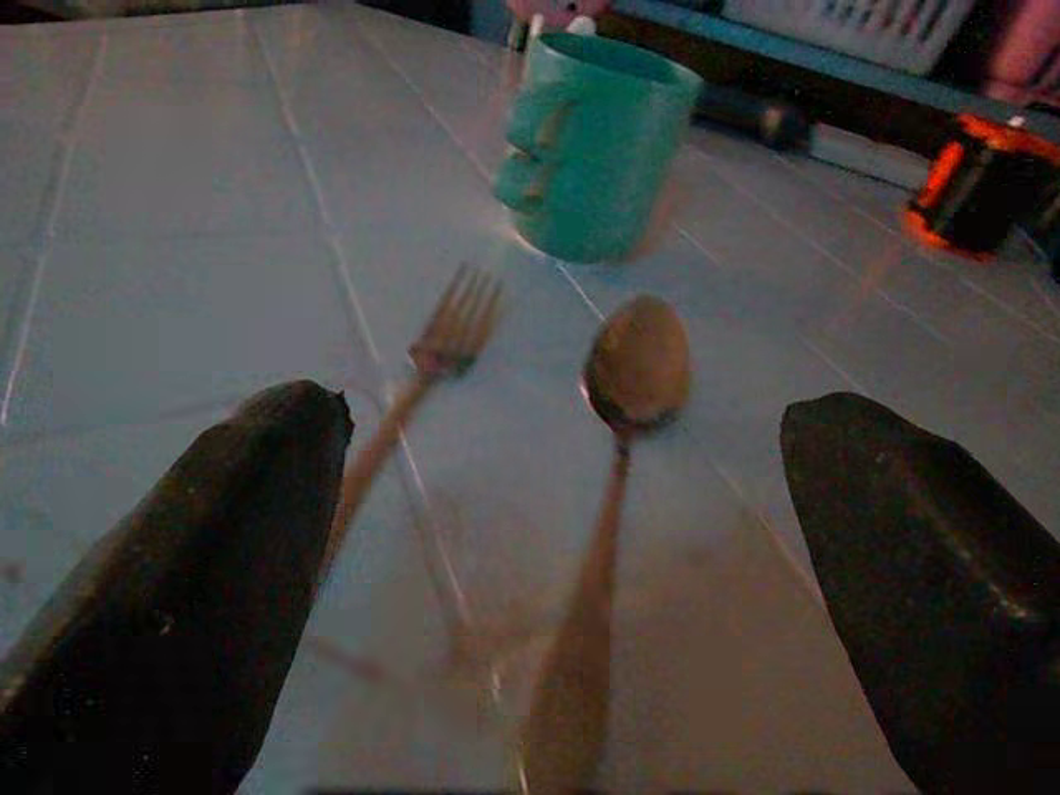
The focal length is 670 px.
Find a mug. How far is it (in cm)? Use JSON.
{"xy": [602, 108], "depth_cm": 27.3}
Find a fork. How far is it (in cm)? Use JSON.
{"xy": [454, 335], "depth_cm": 25.4}
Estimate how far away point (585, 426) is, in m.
0.23
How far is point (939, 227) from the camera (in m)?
0.50
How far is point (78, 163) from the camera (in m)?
0.30
